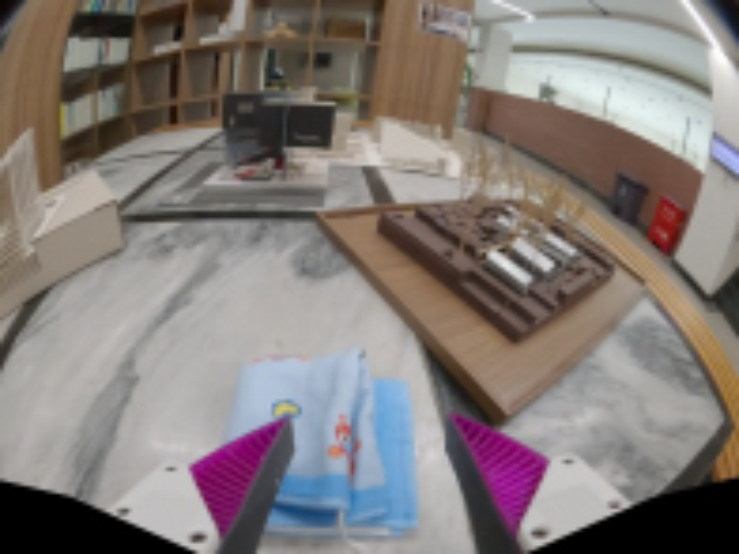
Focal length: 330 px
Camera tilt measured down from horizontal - 34 deg
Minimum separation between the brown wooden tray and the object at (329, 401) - 10.1 centimetres
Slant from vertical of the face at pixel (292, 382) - 83 deg
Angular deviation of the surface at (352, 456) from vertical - 30 deg
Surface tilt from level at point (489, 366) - 0 deg
